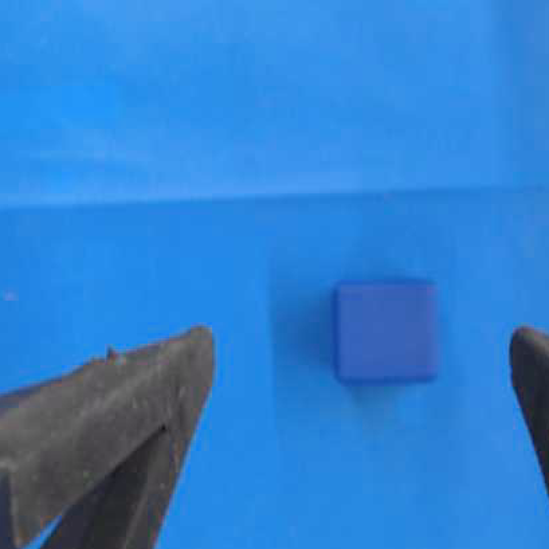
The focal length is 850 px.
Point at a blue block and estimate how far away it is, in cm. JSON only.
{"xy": [385, 332], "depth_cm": 33.5}
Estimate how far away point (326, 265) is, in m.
0.375
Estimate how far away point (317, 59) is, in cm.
37.3
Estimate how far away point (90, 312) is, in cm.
37.5
